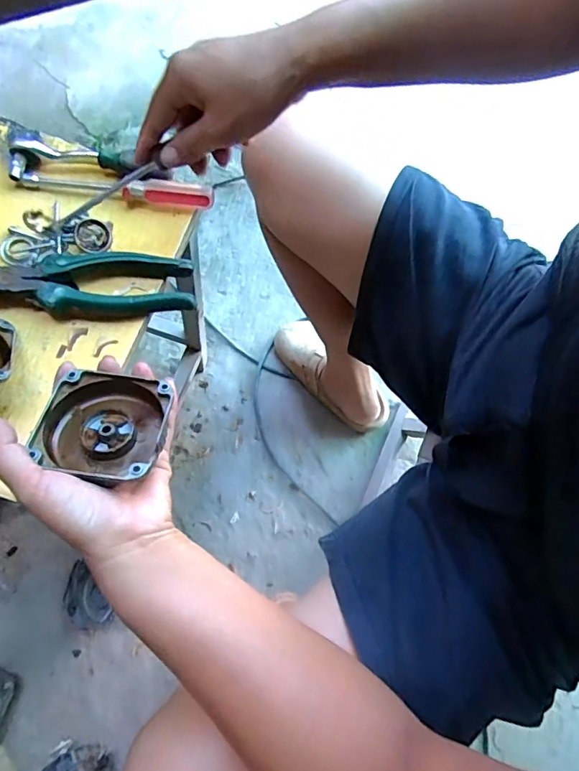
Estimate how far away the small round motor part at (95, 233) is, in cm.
46.2
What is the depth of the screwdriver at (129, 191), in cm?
46.9
